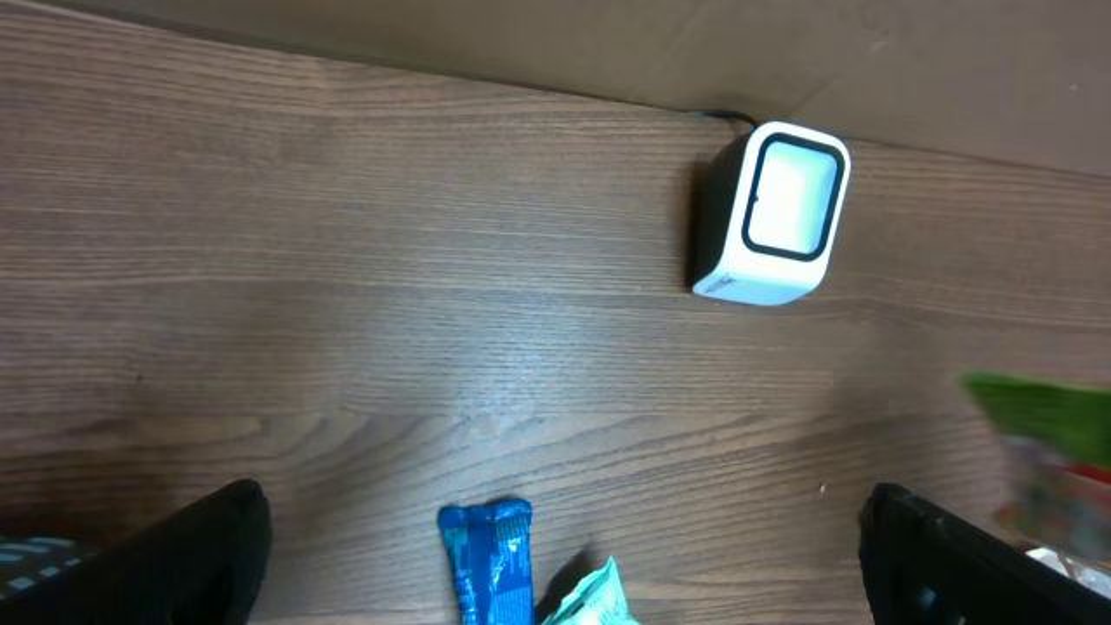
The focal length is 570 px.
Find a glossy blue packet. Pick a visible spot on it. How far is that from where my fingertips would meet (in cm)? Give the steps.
Where the fingertips would meet: at (555, 513), depth ~ 9.5 cm
Glossy blue packet: at (483, 530), depth ~ 36.8 cm
Forward = object depth - fingertip depth = 36.8 - 9.5 = 27.3 cm
Right of the fingertips ~ -5.0 cm
Down from the fingertips ~ 10.8 cm
Total distance = sqrt(forward**2 + right**2 + down**2) = sqrt(27.3**2 + (-5.0)**2 + 10.8**2) = 29.8 cm
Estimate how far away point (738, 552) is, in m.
0.44
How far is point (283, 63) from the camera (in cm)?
39.8
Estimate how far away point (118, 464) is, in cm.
33.6
